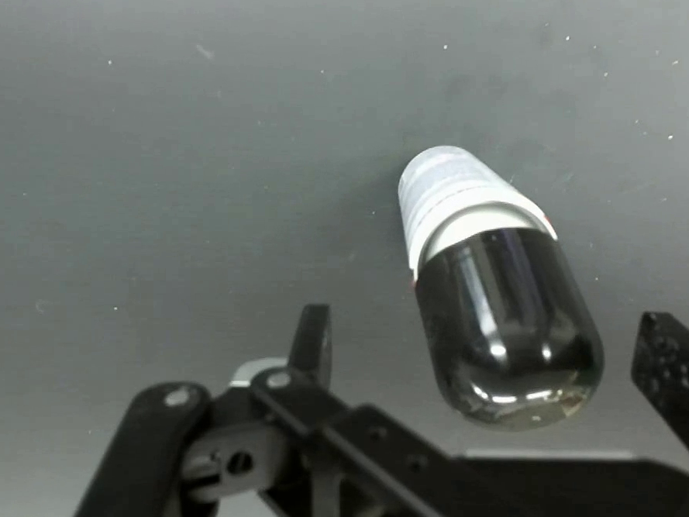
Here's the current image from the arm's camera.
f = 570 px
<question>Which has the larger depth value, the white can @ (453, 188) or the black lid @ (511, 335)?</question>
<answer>the white can</answer>
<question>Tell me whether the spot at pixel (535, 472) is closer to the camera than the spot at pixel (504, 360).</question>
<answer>yes</answer>
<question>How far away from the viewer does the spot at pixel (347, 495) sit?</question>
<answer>9.8cm</answer>
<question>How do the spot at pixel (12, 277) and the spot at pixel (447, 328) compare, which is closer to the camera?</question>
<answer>the spot at pixel (447, 328)</answer>
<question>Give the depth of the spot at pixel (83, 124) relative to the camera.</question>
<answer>33.4cm</answer>
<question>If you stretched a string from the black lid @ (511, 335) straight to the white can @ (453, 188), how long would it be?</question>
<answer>7.0cm</answer>
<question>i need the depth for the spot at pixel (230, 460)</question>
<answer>11.3cm</answer>
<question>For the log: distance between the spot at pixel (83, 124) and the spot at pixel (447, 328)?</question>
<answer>26.1cm</answer>
